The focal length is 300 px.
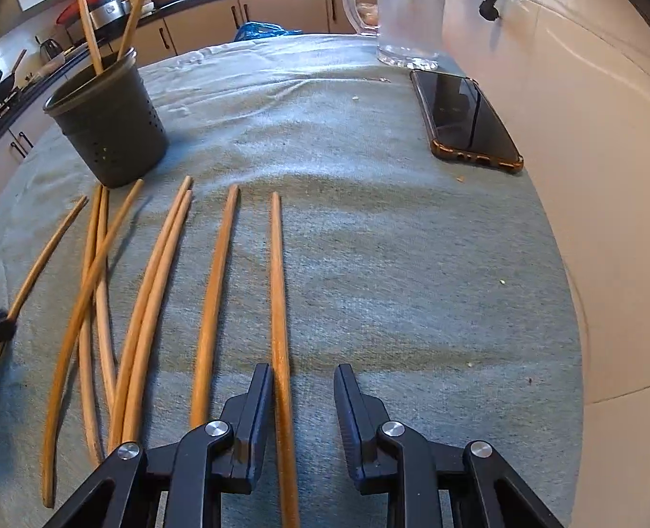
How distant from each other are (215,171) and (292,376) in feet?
0.49

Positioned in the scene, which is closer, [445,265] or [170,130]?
[445,265]

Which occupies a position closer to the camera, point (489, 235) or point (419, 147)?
point (489, 235)

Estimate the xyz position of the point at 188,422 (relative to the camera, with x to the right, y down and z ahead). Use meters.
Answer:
(-0.061, 0.071, 0.108)

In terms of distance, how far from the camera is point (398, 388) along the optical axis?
0.383 ft

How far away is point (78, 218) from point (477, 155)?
0.32 metres

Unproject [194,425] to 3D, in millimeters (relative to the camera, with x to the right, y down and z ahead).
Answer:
(-56, 69, 104)

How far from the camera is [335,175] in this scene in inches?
7.13

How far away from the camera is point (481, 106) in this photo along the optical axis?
221 mm

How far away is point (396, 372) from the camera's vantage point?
12.0 cm

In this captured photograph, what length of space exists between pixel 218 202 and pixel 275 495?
0.541 feet

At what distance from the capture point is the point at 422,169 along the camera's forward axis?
186mm

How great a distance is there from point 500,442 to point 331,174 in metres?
0.18

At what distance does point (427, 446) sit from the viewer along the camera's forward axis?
0.06 m

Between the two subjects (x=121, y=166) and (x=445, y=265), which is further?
(x=121, y=166)

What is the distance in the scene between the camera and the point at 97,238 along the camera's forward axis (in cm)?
16.4

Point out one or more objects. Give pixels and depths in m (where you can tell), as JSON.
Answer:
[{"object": "holder", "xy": [115, 123], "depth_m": 0.153}, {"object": "phone", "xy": [464, 113], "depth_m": 0.215}, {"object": "glass jug", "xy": [407, 18]}, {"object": "grey-blue cloth", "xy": [402, 277], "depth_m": 0.144}]

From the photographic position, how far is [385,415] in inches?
3.24
